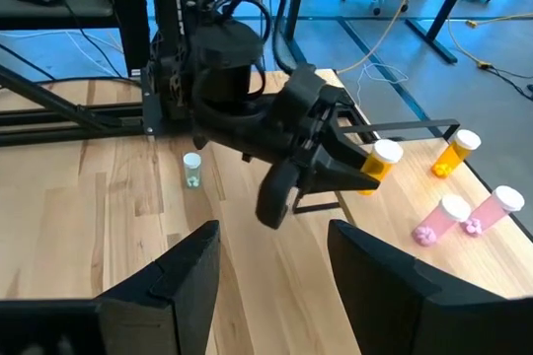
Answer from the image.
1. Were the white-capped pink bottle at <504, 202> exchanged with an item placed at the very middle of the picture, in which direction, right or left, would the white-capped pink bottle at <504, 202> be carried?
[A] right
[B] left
[B] left
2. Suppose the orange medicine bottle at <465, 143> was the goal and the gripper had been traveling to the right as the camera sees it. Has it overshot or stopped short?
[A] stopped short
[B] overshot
[A] stopped short
